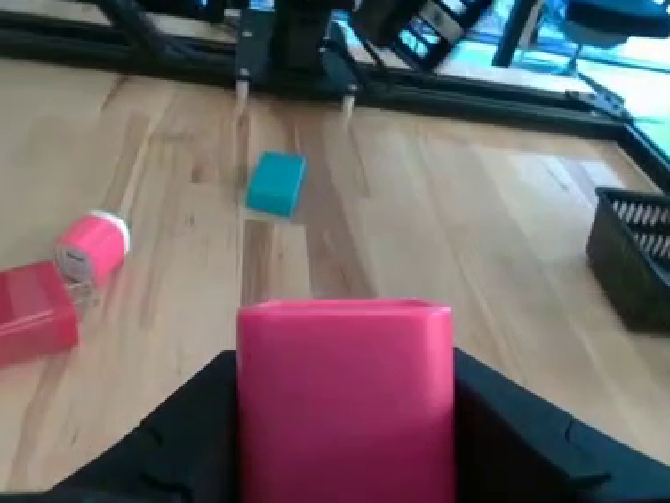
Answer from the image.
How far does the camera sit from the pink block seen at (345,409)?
7.8 cm, roughly.
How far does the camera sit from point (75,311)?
28.3 cm, roughly.
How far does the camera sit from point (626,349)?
38.7 cm, roughly.
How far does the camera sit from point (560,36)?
298.2 cm, roughly.
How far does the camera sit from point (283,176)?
44.1 cm, roughly.
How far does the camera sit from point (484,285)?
41.0 cm, roughly.
